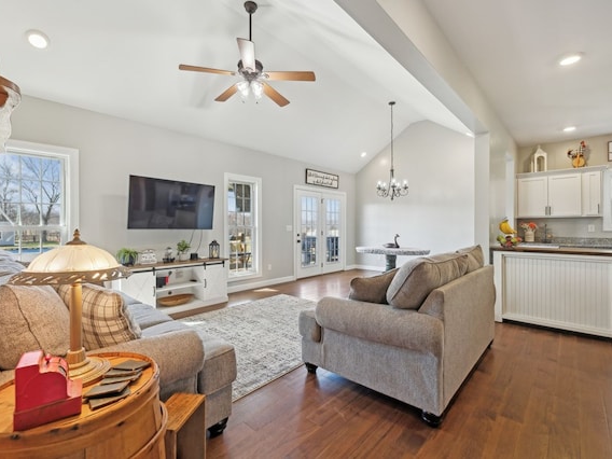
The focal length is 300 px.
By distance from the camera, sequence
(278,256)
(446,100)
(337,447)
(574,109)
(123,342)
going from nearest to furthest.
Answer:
(123,342) < (337,447) < (446,100) < (574,109) < (278,256)

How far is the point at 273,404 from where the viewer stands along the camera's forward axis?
6.65 ft

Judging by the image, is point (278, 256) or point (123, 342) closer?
point (123, 342)

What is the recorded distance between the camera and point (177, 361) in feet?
4.41

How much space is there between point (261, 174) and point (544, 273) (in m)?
4.53

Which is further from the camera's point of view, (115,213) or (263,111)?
(263,111)

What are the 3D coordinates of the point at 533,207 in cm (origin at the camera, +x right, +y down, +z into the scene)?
(393, -38, 522)

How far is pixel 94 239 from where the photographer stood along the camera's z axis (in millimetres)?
3788

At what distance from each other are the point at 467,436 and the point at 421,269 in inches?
37.7

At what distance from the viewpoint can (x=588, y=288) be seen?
3.19 meters

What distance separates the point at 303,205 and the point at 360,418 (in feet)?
16.8

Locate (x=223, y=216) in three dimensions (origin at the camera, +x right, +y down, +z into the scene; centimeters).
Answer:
(-141, -23, 515)

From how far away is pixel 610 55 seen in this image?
2.61 m

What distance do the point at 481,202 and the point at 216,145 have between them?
4.02 meters

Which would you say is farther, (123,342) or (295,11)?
(295,11)

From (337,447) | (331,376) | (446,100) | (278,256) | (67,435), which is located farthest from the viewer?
(278,256)

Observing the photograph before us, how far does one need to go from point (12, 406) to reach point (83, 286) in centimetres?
66

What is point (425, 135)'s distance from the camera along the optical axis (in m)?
6.79

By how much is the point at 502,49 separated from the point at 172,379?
3.39m

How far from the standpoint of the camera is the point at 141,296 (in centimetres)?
376

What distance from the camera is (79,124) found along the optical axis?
368cm

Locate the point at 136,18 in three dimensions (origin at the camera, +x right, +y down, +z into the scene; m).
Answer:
(-1.62, -2.00, 2.88)

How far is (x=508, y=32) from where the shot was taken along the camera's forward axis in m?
2.37
